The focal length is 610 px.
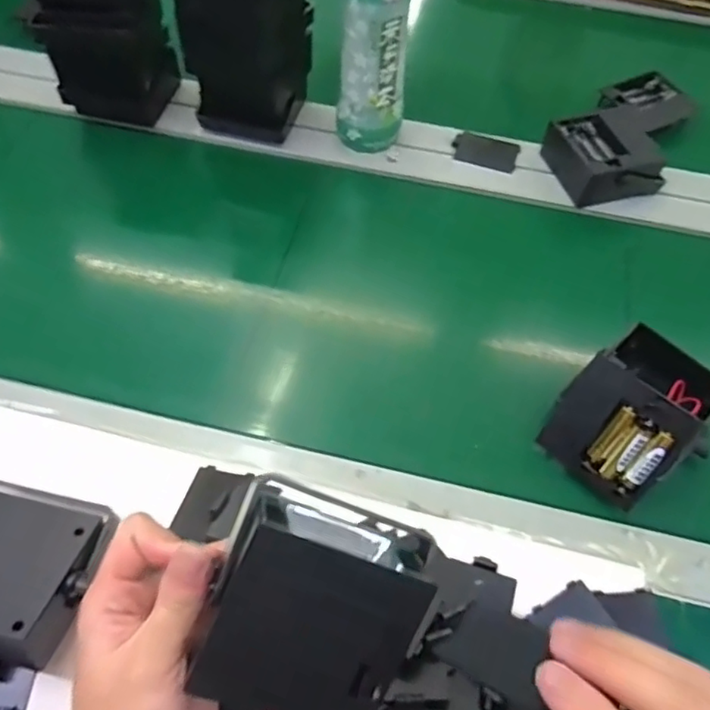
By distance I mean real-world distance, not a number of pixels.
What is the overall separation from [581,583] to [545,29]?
3.845 ft

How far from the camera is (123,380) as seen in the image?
91.2cm

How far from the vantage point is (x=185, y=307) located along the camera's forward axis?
90.9 cm

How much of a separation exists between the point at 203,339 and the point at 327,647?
75.3 cm

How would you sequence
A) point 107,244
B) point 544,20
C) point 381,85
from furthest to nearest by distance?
point 544,20 > point 107,244 > point 381,85

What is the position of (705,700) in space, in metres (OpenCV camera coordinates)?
(0.111, 0.110, 0.189)

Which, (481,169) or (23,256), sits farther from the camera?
(23,256)

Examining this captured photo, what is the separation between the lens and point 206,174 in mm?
708

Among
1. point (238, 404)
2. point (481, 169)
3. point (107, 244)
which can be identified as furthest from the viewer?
point (238, 404)

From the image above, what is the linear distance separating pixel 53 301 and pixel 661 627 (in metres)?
0.78

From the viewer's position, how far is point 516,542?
40.6 cm

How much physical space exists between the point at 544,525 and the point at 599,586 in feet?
0.17

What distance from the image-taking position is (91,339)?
86.4 cm

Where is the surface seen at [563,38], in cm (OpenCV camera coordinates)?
(41.4, -62.8, 121.5)

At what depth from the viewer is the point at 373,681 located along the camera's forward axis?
0.867 feet

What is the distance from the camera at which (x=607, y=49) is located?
3.898ft

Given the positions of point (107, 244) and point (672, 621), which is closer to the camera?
point (672, 621)

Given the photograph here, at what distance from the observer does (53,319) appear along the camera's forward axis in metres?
0.82

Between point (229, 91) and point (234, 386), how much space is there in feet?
1.76

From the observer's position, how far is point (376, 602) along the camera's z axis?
0.26 meters

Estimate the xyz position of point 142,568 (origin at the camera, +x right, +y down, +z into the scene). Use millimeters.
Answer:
(-98, 98, 277)

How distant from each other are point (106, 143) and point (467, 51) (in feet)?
3.02

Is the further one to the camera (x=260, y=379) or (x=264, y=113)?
(x=260, y=379)
